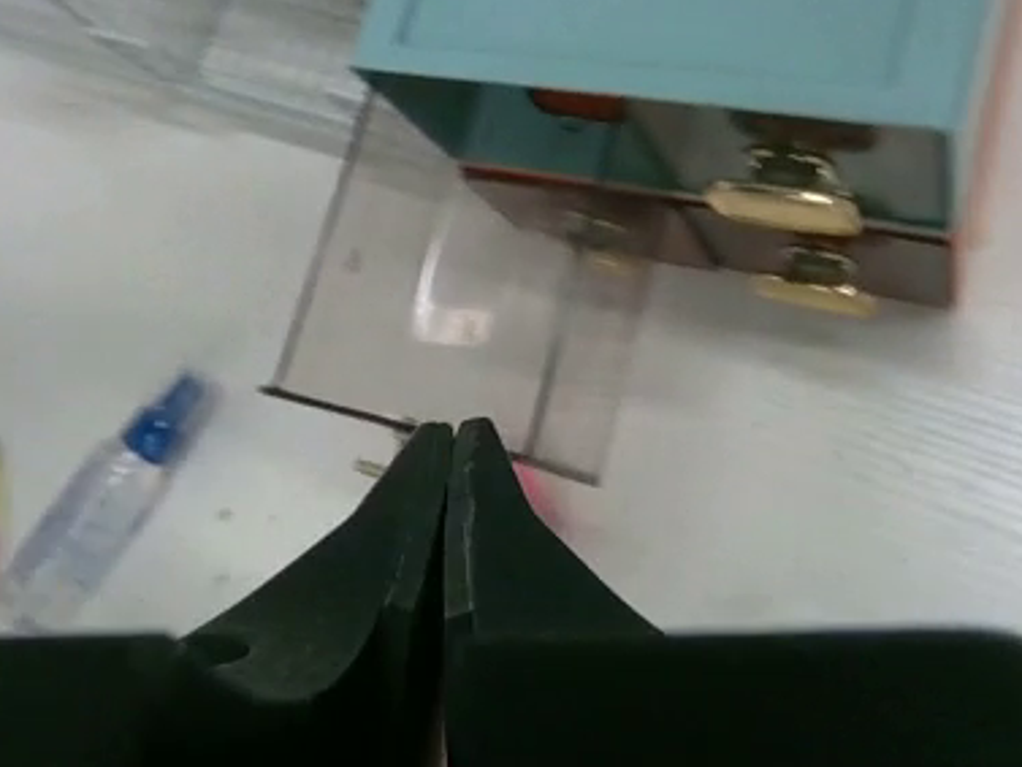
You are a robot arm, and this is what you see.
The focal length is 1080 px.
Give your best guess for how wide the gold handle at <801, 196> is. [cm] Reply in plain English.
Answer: Width-wise, the gold handle at <801, 196> comes in at 2.2 centimeters.
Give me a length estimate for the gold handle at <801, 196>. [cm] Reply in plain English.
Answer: The maximum extent of the gold handle at <801, 196> is roughly 3.2 centimeters.
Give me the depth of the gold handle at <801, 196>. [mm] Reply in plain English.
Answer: The gold handle at <801, 196> lies at roughly 269 millimeters from the camera.
